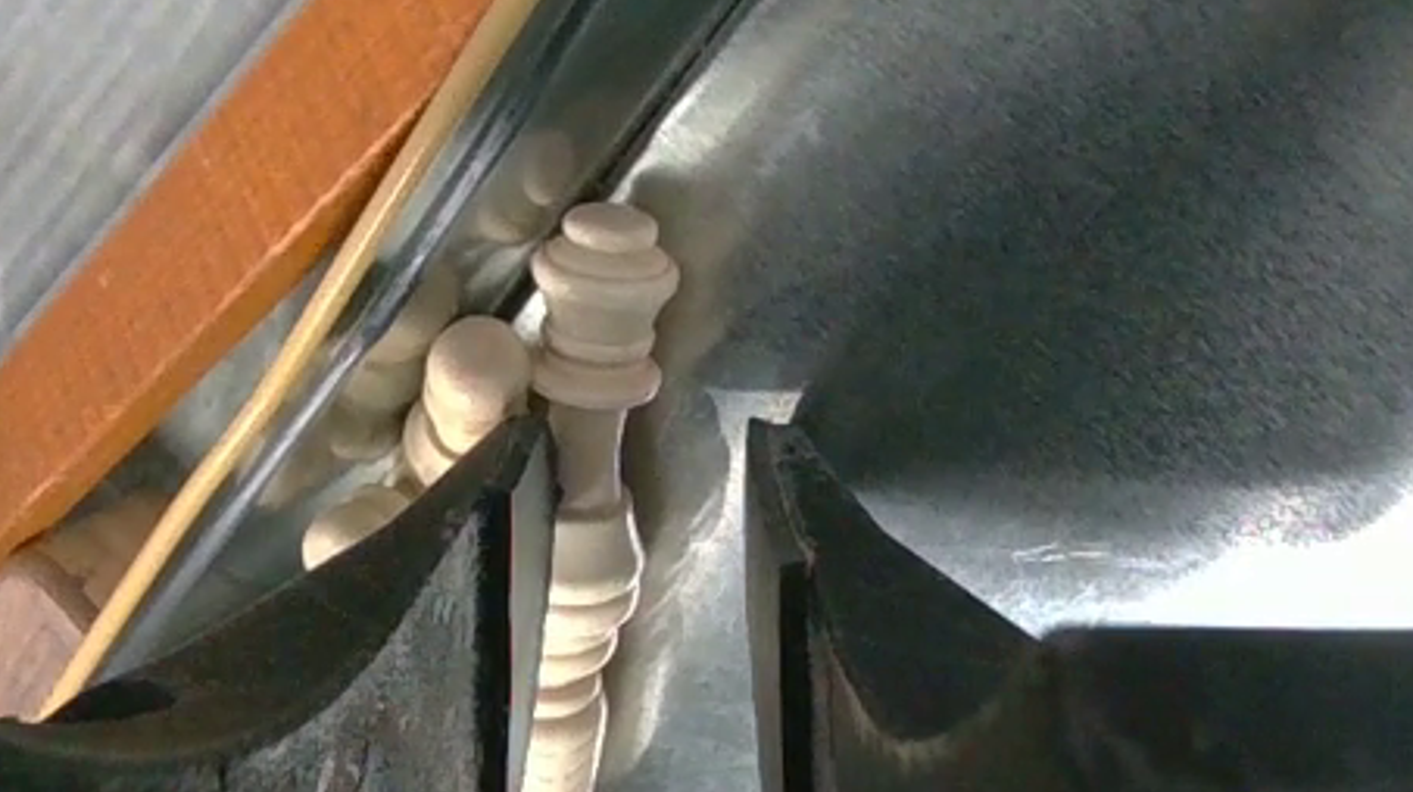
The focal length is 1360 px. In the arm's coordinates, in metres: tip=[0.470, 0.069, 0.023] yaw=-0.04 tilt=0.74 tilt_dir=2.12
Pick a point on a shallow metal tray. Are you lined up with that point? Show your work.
Shallow metal tray: at (1333, 232)
Where the gripper would land, going straight down: (697, 421)
Error right in the picture ≈ 0.065 m
Error up in the picture ≈ 0.030 m
Picture right, in the arm's axes = (cos(yaw), sin(yaw)) = (cos(-0.04), sin(-0.04)) = (0.999, -0.040)
Picture up, in the arm's axes = (-sin(yaw), cos(yaw)) = (0.040, 0.999)
Move = error right × picture right + error up × picture up = 0.065 × (0.999, -0.040) + 0.030 × (0.040, 0.999) = (0.066, 0.027) m
New position = tip + move = (0.470, 0.069) + (0.066, 0.027) = (0.536, 0.096) m
Length of the move = √(0.066² + 0.027²) = 0.071 m
Lined up (within 0.02 m)? 0.071 ≥ 0.02, so no
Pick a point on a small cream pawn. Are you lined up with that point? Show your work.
Small cream pawn: at (478, 357)
Where the gripper would land, going straight down: (697, 421)
Error right in the picture ≈ -0.022 m
Error up in the picture ≈ 0.008 m
Picture right, in the arm's axes = (cos(yaw), sin(yaw)) = (cos(-0.04), sin(-0.04)) = (0.999, -0.040)
Picture up, in the arm's axes = (-sin(yaw), cos(yaw)) = (0.040, 0.999)
Move = error right × picture right + error up × picture up = -0.022 × (0.999, -0.040) + 0.008 × (0.040, 0.999) = (-0.022, 0.009) m
New position = tip + move = (0.470, 0.069) + (-0.022, 0.009) = (0.448, 0.078) m
Length of the move = √((-0.022)² + 0.009²) = 0.024 m
Lined up (within 0.02 m)? 0.024 ≥ 0.02, so no
